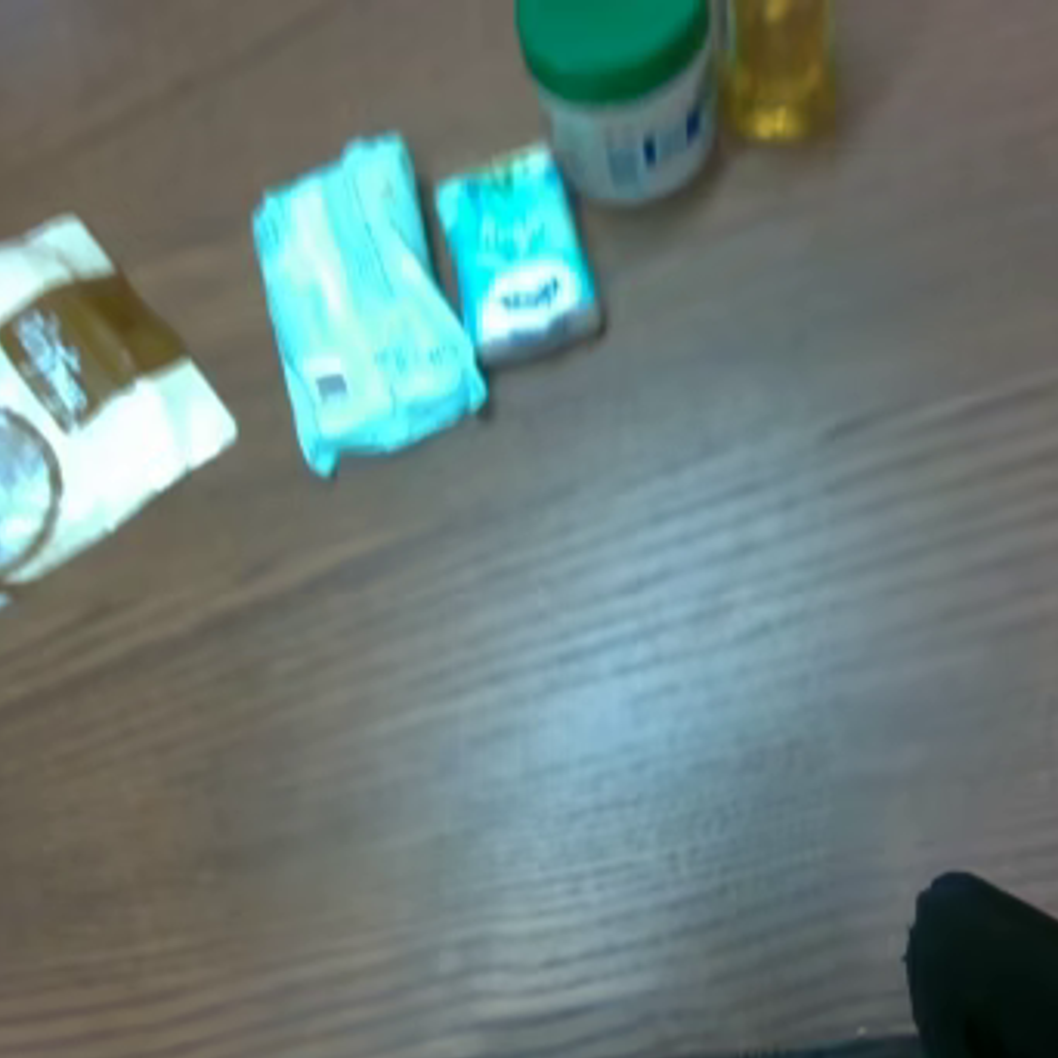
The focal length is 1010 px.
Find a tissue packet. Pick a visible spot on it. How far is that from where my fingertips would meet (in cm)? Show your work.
Where the fingertips would meet: at (427, 920), depth ~ 9.5 cm
Tissue packet: at (372, 341), depth ~ 40.2 cm
Forward = object depth - fingertip depth = 40.2 - 9.5 = 30.7 cm
Right of the fingertips ~ -2.3 cm
Down from the fingertips ~ -11.9 cm
Distance = sqrt(forward**2 + right**2 + down**2) = sqrt(30.7**2 + (-2.3)**2 + (-11.9)**2) = 33.0 cm
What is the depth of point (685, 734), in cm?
34.8
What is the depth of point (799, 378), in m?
0.369
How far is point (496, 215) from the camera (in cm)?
39.6
